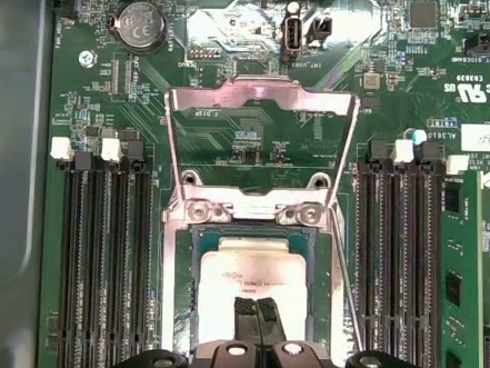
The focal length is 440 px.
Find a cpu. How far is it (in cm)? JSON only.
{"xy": [248, 279], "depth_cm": 17.7}
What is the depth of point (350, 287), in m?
0.171
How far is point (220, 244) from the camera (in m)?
0.180
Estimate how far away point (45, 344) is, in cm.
18.5
